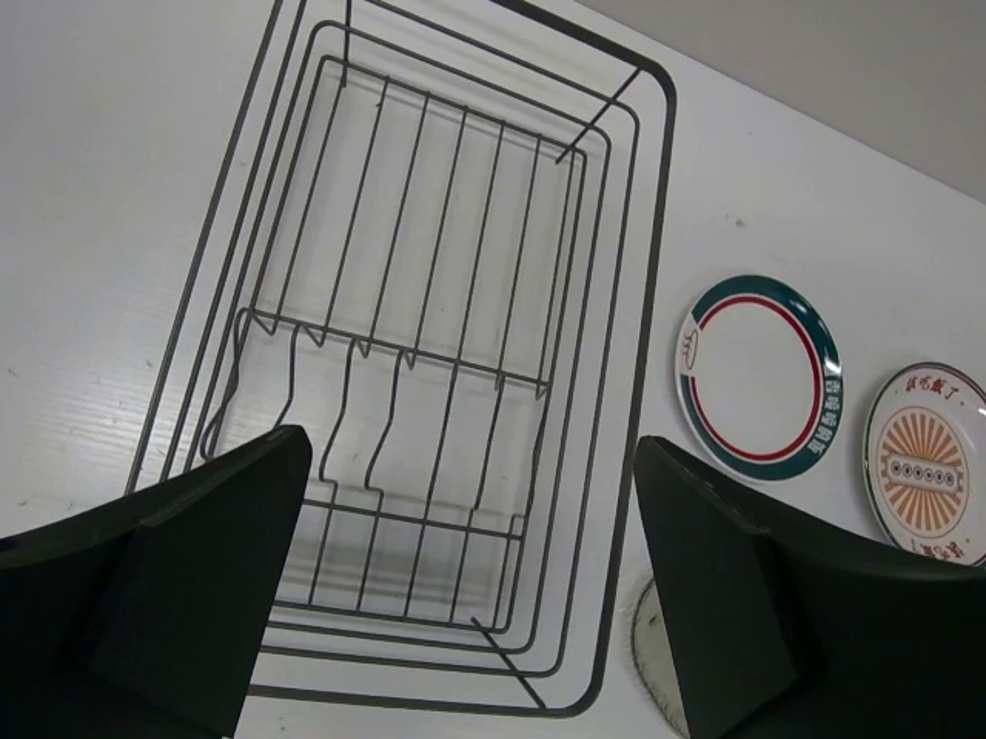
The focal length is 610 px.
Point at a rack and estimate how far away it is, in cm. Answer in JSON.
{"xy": [436, 214], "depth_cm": 44.9}
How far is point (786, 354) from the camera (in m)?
0.541
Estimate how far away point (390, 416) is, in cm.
41.3
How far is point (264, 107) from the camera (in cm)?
41.6
